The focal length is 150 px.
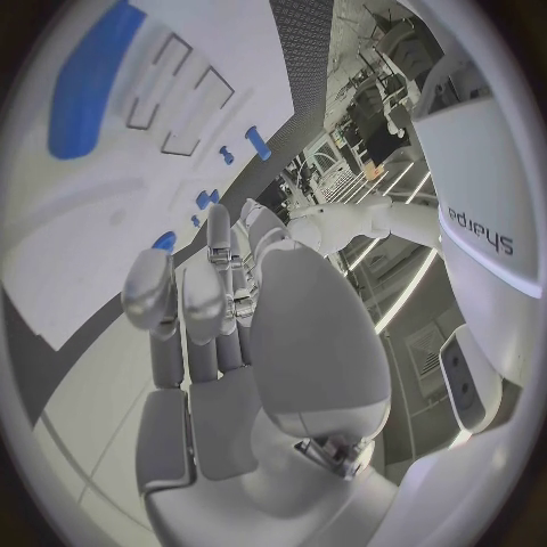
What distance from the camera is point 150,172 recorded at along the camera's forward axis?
0.380 ft

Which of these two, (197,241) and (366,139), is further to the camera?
(366,139)

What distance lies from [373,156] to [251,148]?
3311 mm

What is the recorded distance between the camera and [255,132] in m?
0.195

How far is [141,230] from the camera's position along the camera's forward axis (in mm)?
172

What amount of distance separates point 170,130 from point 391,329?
2432mm

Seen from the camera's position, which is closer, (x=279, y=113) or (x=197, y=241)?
(x=279, y=113)

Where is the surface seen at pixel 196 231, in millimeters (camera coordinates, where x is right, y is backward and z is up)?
(-197, -386, 90)

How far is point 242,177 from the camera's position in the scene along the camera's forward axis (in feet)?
1.190

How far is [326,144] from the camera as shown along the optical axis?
2.190 metres

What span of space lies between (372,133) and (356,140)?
42.8 centimetres

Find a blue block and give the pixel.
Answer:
(86, 80)

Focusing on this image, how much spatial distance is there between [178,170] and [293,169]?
2.562 ft

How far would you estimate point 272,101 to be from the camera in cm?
16.7

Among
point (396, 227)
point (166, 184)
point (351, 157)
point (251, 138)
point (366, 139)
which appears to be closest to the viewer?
point (166, 184)

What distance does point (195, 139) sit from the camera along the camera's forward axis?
0.120m

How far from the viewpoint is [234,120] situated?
0.490ft

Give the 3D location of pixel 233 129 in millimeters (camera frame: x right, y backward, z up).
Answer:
(-47, -164, 151)
